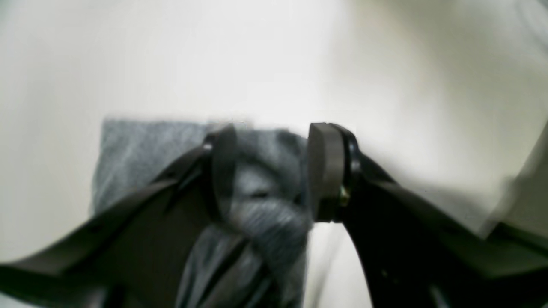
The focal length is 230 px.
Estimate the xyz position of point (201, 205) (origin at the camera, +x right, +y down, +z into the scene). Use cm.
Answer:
(-3.1, 2.0, 9.4)

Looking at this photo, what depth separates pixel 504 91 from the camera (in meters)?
0.178

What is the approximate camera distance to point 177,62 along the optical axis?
0.202 m

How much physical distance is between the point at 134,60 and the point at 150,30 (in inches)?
1.21

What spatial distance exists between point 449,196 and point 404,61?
11.4 centimetres

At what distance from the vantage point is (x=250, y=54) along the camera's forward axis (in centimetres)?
19.5

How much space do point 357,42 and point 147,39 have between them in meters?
0.182

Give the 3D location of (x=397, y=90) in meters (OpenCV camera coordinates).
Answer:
(0.096, -0.053, 0.186)

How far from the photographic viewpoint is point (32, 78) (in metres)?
0.216

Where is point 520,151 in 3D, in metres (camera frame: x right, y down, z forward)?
(0.191, -0.004, 0.180)

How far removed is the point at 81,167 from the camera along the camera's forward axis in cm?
21.2

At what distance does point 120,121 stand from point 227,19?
0.131 metres

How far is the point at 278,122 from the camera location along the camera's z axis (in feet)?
0.634

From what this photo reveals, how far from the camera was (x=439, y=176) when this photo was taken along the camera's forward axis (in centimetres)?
18.4

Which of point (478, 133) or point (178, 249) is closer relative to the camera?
point (178, 249)

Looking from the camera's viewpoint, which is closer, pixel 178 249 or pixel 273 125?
pixel 178 249

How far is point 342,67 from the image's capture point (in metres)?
0.190

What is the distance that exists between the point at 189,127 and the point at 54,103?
5.36 inches

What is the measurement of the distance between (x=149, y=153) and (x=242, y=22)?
13.6cm

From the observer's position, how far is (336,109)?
0.191 meters
